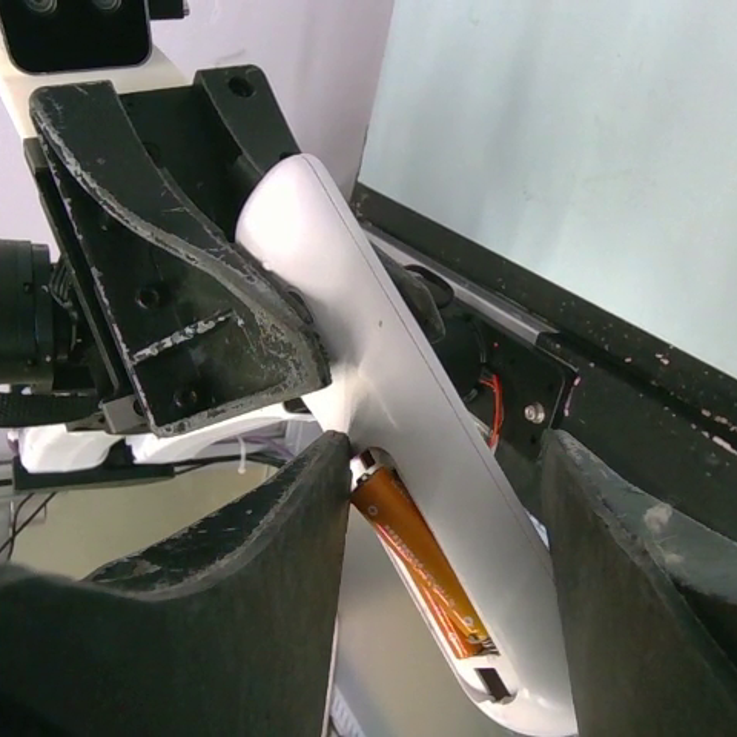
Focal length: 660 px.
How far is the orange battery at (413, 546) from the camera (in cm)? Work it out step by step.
Physical size ≈ 4.6 cm
Edges: (365, 474), (485, 653)
Apparent size = √((485 - 365)² + (653 - 474)²) = 216 px
Distance from the camera = focal length × physical size / apparent size = 660 × 4.6 / 216 = 14.1 cm
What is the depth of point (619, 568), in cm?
8.3
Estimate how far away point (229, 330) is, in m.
0.160
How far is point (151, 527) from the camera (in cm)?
73.6
